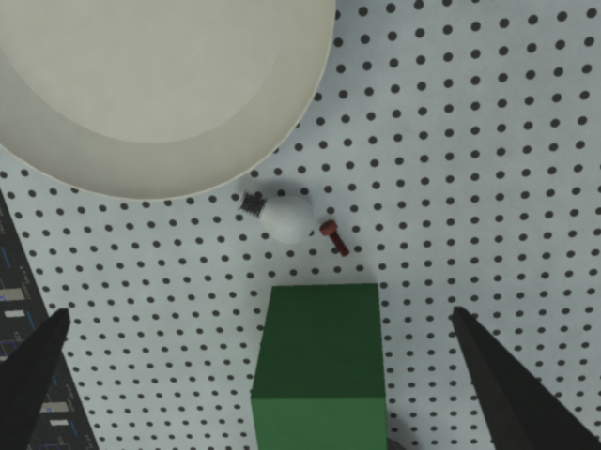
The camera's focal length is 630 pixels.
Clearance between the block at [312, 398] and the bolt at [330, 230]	2.1 cm
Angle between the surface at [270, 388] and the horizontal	90°
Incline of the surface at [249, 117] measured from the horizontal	35°
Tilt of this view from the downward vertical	29°
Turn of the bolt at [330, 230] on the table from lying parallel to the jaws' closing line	57°
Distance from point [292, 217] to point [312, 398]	8.7 cm
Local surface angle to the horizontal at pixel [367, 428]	0°
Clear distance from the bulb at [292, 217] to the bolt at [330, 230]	0.6 cm
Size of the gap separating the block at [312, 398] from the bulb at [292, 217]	3.6 cm
